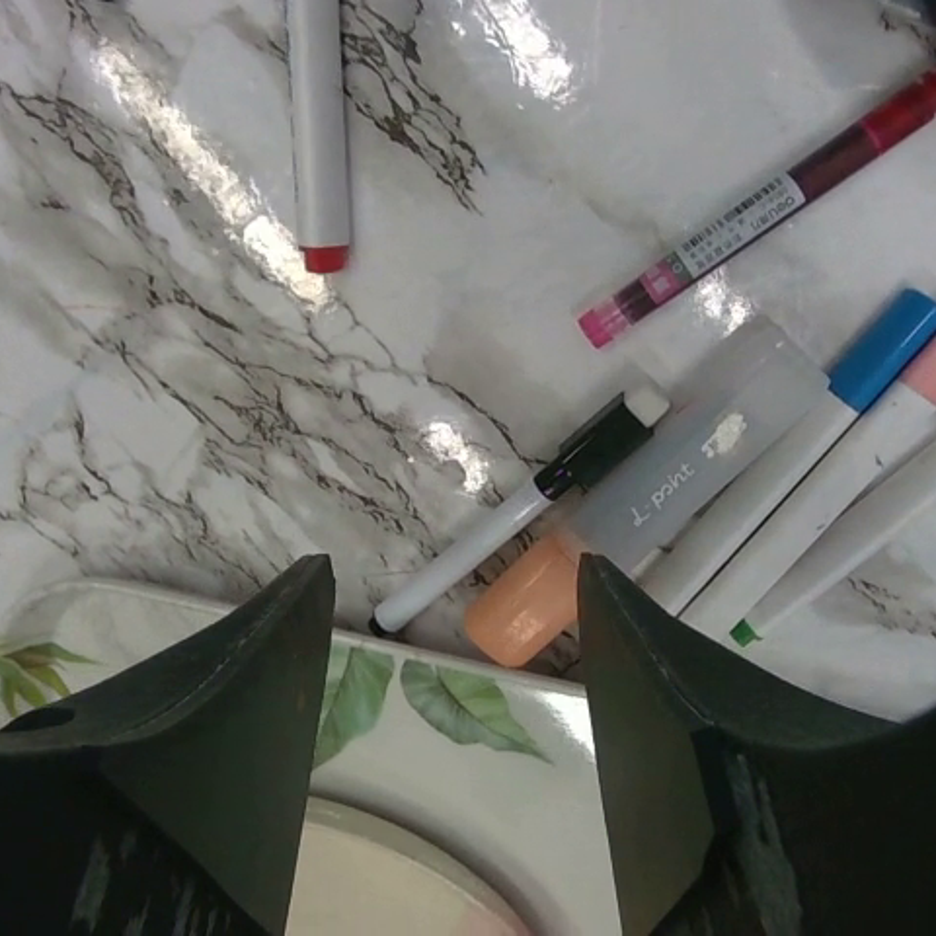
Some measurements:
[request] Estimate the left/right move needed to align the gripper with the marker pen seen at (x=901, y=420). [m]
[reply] From here, 0.109 m to the right.
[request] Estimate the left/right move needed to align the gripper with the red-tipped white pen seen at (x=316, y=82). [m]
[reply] From here, 0.032 m to the left.
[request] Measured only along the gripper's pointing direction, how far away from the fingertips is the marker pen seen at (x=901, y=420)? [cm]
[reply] About 4.8 cm.
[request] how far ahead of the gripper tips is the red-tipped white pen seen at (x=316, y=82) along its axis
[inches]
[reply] Approximately 4.0 in.
